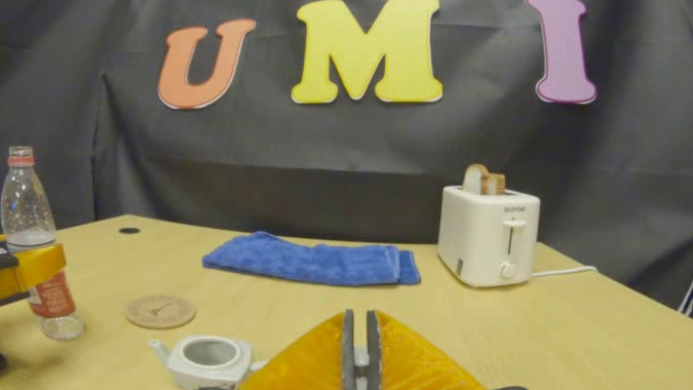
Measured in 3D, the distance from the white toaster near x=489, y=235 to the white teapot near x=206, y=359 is 0.43 m.
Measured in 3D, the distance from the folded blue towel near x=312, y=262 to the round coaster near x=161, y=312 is 0.29 m.
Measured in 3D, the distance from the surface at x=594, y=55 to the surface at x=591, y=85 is 0.09 m.
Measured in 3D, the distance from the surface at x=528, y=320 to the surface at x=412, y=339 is 0.35 m.
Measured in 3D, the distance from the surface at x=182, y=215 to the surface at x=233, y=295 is 0.53 m.
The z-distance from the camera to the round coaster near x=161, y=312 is 0.35 m.
